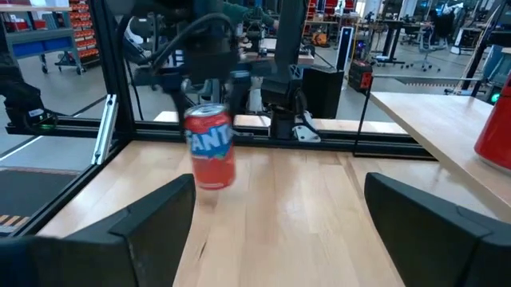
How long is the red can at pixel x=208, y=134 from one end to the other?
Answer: about 12.3 cm
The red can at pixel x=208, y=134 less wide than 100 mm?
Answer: yes
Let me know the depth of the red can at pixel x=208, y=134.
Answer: about 34.8 cm
